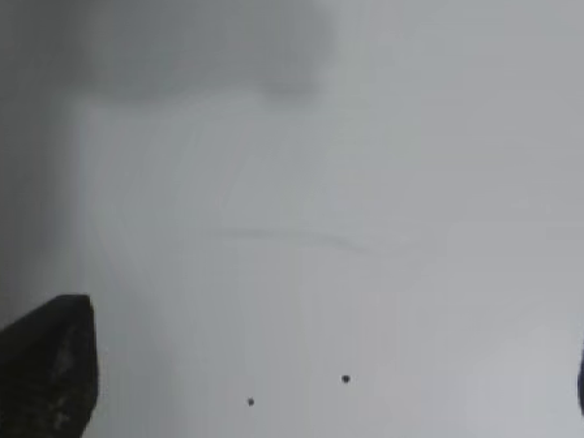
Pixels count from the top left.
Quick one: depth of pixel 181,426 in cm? 33.8
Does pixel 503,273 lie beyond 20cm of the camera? Yes
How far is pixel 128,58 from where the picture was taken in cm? 33.5
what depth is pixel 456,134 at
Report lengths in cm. 31.9
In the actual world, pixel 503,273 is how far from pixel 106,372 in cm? 19.9
